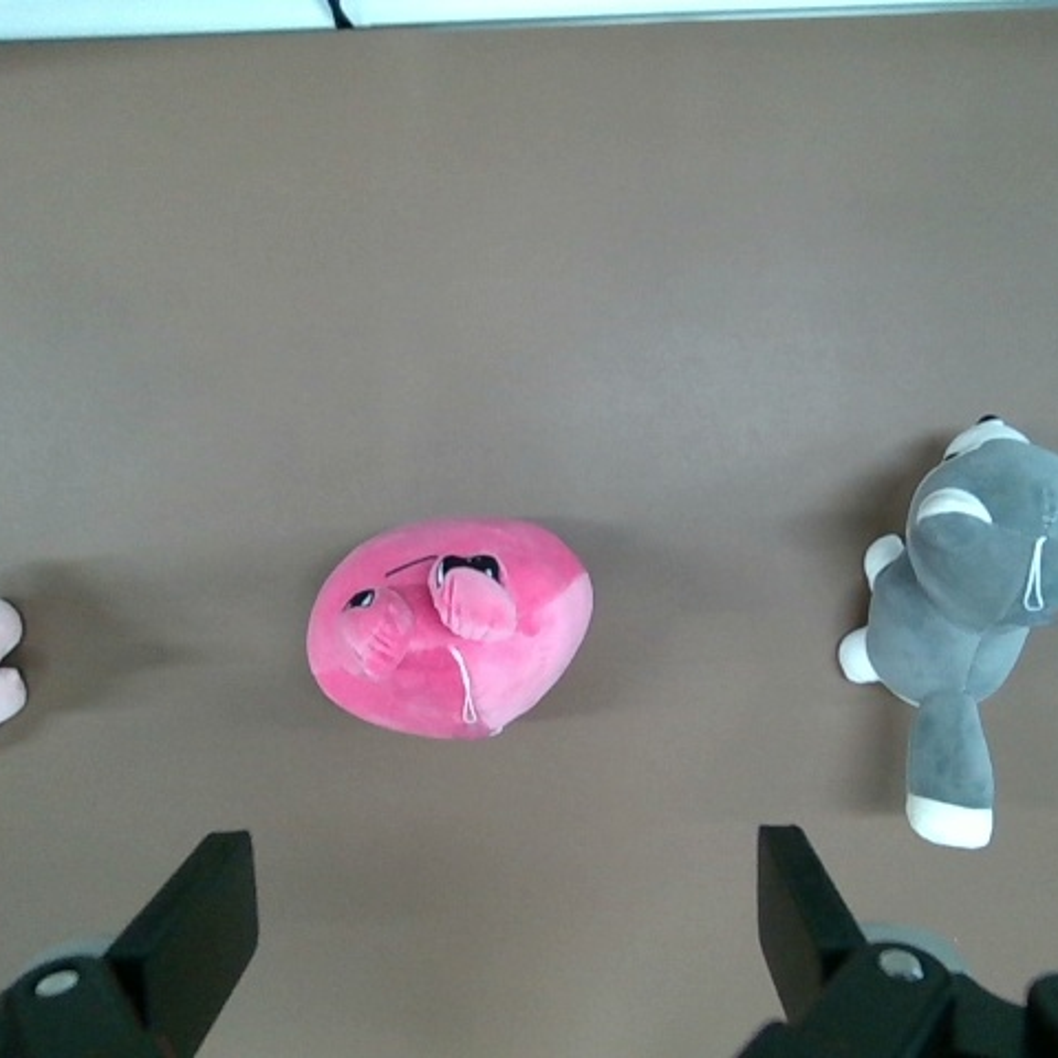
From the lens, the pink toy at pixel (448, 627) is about 18.8 inches away.
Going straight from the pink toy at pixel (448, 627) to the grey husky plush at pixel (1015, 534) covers 12.9 inches.
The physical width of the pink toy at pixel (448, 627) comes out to 6.9 inches.
